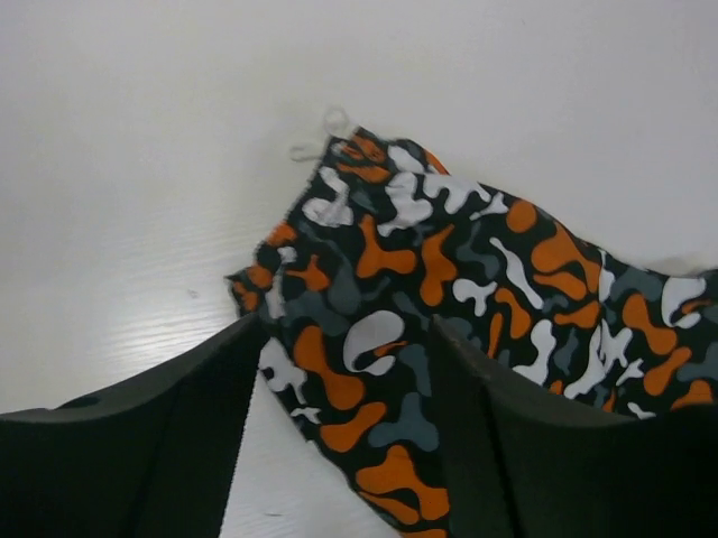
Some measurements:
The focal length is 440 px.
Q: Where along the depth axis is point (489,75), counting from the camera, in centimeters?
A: The camera is 38.2 cm from point (489,75).
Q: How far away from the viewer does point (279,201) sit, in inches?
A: That's 13.3 in.
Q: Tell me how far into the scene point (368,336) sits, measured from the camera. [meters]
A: Around 0.301 m.
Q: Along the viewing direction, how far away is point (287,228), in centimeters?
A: It's about 30.7 cm away.
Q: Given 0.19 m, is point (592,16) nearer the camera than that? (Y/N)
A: N
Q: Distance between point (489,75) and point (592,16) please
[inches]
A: Looks like 5.0 in.
